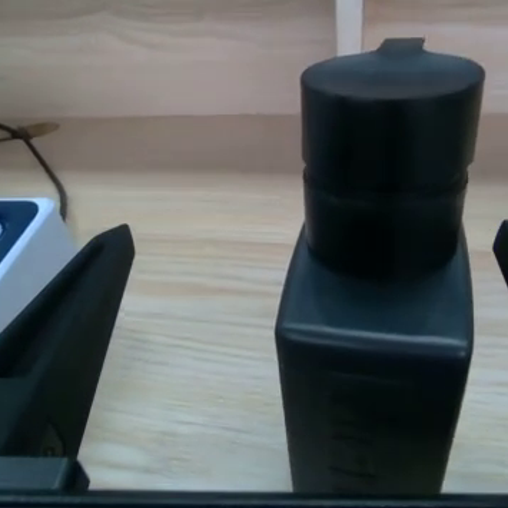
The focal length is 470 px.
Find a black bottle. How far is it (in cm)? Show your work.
Pixel: (384, 286)
Endpoints: (289, 263), (468, 271)
Span in pixels = √((468 - 289)² + (271 - 263)²) = 179 px
Actual span ≈ 3.3 cm
Depth = focal length · actual span / span in pixels = 470 · 3.3 / 179 = 8.7 cm
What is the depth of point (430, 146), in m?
0.069
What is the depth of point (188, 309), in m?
0.241
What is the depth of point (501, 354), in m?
0.201
